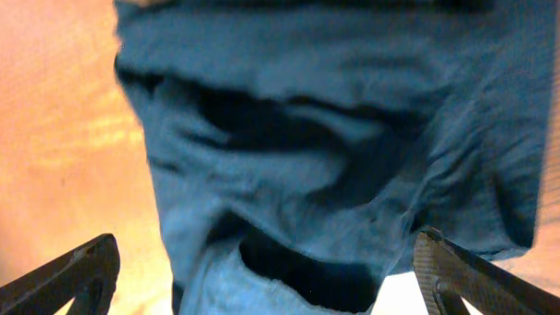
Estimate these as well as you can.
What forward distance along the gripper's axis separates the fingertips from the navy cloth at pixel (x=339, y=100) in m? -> Approx. 0.113m
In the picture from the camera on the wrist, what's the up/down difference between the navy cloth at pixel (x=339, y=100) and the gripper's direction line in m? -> Up by 0.019m
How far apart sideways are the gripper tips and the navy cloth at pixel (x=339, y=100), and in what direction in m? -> Right by 0.047m
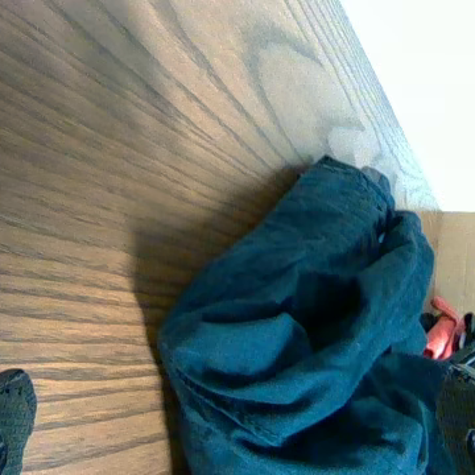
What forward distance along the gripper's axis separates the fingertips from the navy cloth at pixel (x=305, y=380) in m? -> Approx. 0.062m
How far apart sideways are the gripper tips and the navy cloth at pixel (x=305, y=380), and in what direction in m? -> Right by 0.029m
